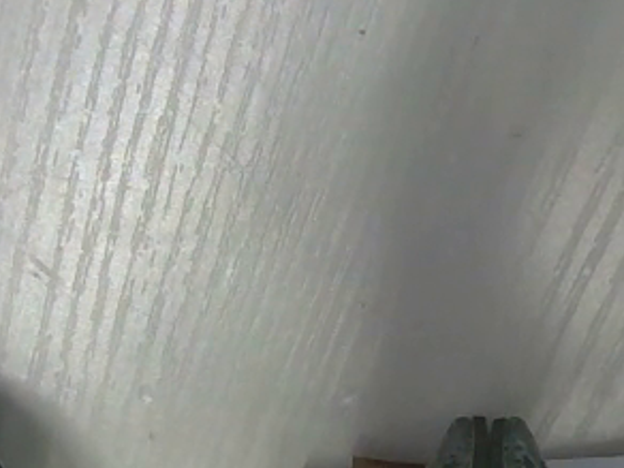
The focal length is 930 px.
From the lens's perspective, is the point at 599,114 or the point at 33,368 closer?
the point at 599,114

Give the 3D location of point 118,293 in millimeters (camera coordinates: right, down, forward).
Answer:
(-27, 9, 143)

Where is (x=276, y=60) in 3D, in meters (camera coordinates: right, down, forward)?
(-0.004, -0.023, 0.130)

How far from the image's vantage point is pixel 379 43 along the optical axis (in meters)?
0.128

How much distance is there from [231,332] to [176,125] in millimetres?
32

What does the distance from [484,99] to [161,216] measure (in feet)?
0.159

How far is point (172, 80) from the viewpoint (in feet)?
0.432

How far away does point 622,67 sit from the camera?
0.125 meters

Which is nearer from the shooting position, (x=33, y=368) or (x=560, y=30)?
(x=560, y=30)

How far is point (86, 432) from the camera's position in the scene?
0.496ft

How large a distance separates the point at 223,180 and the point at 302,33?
0.023 meters

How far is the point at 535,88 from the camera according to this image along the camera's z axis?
12.7 cm

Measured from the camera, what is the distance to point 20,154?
0.137 meters

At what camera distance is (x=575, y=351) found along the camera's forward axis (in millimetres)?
140

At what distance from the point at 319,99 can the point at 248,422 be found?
0.052 m

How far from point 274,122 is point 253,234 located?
0.054ft

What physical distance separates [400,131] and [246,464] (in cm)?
6.0

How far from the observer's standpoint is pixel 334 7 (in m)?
0.126

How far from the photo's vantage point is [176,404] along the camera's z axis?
14.8cm

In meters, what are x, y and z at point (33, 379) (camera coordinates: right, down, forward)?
(-0.041, 0.022, 0.149)
